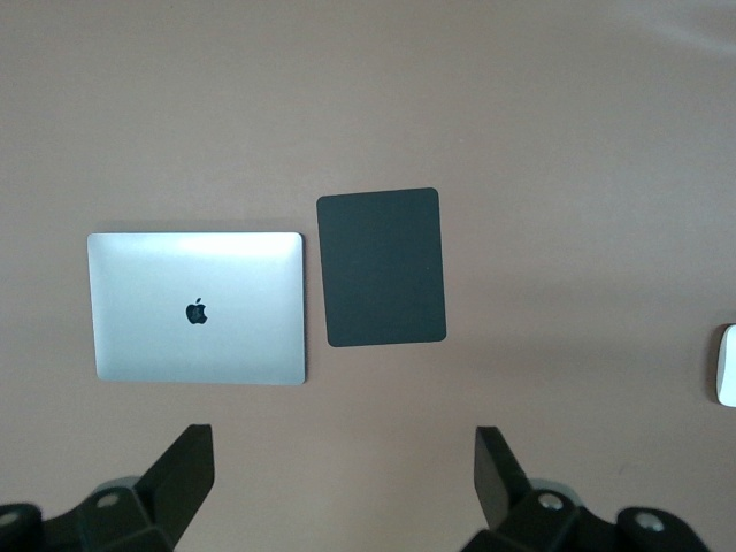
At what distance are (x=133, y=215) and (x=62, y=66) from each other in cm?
22.2

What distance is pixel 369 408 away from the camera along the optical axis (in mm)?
630

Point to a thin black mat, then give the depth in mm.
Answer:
(382,267), 608 mm

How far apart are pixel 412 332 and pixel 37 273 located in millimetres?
544

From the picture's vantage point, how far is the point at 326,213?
60.4 cm

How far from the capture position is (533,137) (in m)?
0.582

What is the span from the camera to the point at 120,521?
103mm

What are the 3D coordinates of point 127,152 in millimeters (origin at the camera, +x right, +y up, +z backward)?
(-338, 178, -611)

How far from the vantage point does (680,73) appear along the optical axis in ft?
1.855

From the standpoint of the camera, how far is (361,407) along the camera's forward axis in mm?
631

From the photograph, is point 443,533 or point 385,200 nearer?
point 385,200

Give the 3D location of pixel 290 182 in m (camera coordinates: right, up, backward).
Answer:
(-0.110, 0.134, -0.604)

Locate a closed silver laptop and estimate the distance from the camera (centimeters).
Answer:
(194, 308), 61.9 centimeters

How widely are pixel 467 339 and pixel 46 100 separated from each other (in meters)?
0.668

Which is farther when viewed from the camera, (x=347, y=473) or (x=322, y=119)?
(x=347, y=473)

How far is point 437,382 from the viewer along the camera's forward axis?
62.2 cm

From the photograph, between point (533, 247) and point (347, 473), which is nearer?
point (533, 247)

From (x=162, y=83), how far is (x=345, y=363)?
0.457 m

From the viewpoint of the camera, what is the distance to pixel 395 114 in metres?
0.588
